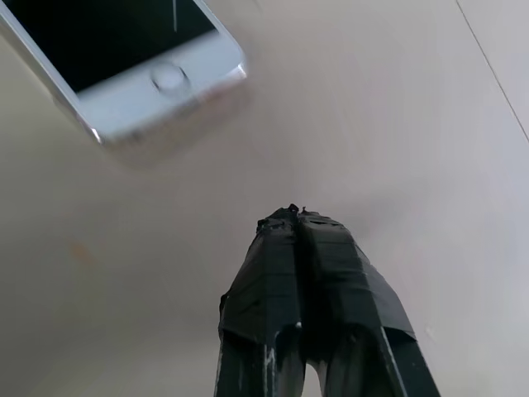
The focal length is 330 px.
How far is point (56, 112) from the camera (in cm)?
10.1
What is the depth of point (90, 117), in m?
0.100
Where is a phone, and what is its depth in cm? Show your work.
Location: (121, 64)
Endpoints: (33, 71), (245, 71)
Size in pixels = 245 − 33 = 212 px
Actual size ≈ 7.0 cm
Depth = focal length × actual size / size in pixels = 330 × 7.0 / 212 = 10.9 cm
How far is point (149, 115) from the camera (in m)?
0.107
